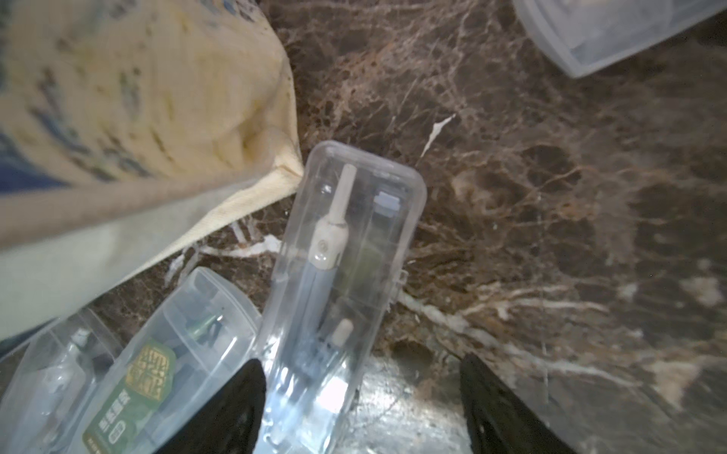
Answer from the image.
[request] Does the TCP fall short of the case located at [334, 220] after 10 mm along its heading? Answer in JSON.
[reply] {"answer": true}
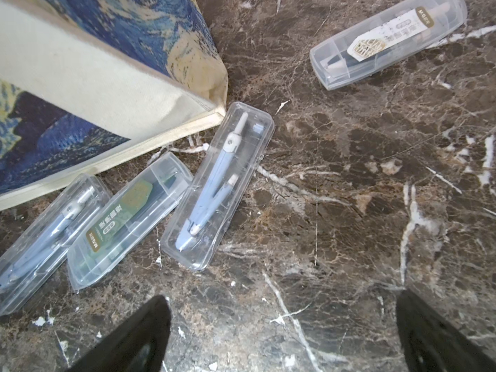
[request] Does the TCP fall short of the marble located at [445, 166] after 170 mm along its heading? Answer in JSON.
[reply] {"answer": false}
